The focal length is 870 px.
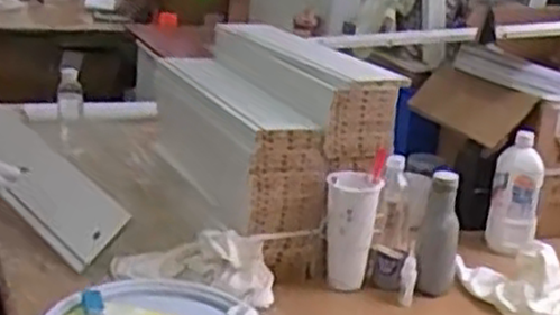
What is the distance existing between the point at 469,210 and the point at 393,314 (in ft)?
1.356

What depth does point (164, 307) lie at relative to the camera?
1.279 m

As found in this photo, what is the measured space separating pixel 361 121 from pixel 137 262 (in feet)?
1.384

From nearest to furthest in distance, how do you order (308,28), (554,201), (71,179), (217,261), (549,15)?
(217,261) → (71,179) → (554,201) → (549,15) → (308,28)

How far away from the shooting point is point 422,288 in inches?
55.12

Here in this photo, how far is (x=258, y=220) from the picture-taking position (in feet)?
4.534

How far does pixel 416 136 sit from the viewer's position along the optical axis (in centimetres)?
195.9

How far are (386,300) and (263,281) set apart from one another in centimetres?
21.7

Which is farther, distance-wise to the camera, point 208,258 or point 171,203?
point 171,203

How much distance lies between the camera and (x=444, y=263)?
4.593 ft

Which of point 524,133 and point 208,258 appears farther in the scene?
point 524,133

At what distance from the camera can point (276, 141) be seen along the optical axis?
1.349 metres

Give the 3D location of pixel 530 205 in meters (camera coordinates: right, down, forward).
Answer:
(0.456, 0.088, 1.571)

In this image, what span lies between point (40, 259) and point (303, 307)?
42.9cm

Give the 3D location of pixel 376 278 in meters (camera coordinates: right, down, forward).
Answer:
(0.160, 0.201, 1.432)

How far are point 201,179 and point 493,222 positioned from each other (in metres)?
0.556

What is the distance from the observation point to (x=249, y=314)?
919 mm

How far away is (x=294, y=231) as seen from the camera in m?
1.408

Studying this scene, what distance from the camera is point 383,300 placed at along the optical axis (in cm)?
140.9

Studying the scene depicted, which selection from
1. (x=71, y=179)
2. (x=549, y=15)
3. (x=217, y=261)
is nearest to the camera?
(x=217, y=261)

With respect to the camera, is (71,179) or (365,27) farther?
(365,27)

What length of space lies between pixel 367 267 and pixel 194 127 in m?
0.451

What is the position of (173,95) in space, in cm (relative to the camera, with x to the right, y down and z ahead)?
(-20.5, -11.9, 167.8)
